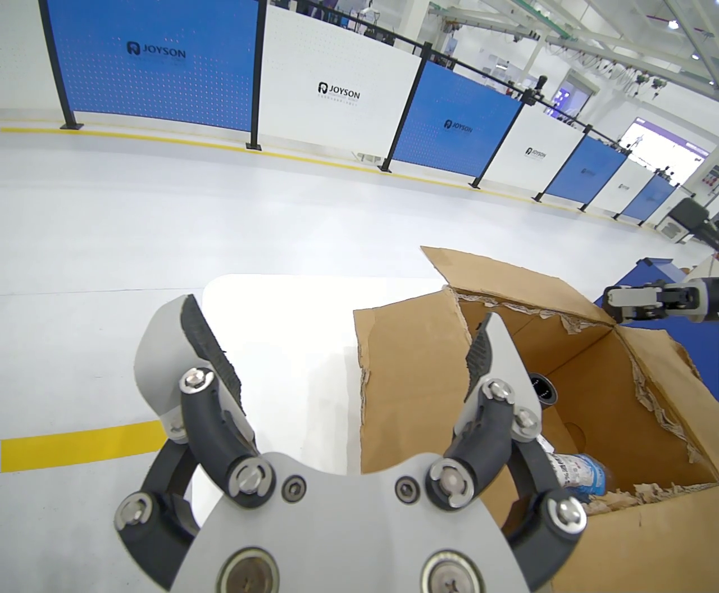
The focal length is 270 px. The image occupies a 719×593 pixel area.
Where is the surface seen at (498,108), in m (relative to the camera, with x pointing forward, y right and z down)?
(3.059, 1.776, -2.318)

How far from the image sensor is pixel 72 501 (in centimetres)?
63.7

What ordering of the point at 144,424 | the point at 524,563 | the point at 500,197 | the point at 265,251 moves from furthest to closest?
the point at 500,197 > the point at 265,251 > the point at 144,424 > the point at 524,563

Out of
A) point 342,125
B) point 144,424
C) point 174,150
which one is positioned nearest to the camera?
point 144,424

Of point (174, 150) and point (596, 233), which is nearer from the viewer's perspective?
point (174, 150)

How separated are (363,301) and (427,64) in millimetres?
3138

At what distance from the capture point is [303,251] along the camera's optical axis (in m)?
1.633

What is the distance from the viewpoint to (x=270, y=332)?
39.0 cm

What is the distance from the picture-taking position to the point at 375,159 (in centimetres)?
309.6

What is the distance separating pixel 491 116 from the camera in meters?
3.112

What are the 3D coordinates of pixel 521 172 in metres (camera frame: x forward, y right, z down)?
(3.917, 2.588, -1.965)

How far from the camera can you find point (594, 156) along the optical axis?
406.4 centimetres

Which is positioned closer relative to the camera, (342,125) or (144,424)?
(144,424)

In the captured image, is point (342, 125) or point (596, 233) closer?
point (342, 125)

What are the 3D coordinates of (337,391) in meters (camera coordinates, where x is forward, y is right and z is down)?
(0.360, -0.015, 0.118)

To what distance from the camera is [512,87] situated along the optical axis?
295.5cm

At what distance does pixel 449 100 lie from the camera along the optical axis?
279.8 cm

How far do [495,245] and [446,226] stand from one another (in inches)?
20.96

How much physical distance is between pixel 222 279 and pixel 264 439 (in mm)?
258

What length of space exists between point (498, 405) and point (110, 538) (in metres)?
1.024

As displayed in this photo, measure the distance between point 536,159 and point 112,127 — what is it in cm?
508.1

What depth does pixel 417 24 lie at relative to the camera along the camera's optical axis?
247.1 centimetres

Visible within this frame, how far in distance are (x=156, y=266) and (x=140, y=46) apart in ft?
6.056
